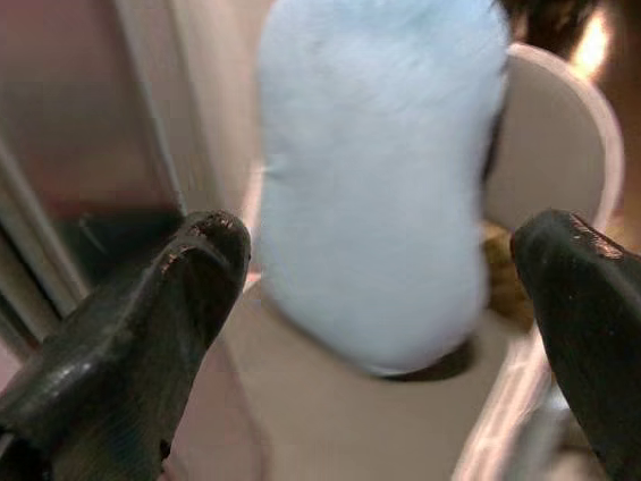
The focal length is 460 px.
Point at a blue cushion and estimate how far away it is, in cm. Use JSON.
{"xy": [379, 151], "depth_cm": 43.9}
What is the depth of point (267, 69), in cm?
49.0
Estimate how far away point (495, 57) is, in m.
0.395
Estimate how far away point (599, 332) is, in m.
0.072
